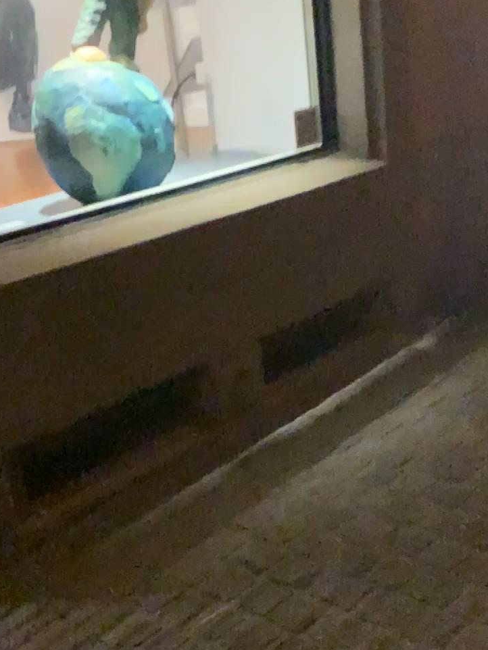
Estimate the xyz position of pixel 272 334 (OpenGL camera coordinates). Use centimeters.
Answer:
(9, -3, -329)

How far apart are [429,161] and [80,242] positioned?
1523 millimetres

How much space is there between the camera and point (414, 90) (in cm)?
358

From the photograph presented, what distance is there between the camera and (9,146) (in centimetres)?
417

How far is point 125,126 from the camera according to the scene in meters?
3.01

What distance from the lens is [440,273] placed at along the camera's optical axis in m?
3.70

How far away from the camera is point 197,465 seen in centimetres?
277

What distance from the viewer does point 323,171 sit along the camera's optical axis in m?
3.27

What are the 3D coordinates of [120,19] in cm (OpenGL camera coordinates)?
(-36, 90, -317)

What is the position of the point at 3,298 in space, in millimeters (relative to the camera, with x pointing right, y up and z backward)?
(-531, 58, -2371)

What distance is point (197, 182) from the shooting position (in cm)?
314

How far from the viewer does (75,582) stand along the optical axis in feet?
7.72

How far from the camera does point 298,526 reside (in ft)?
8.06
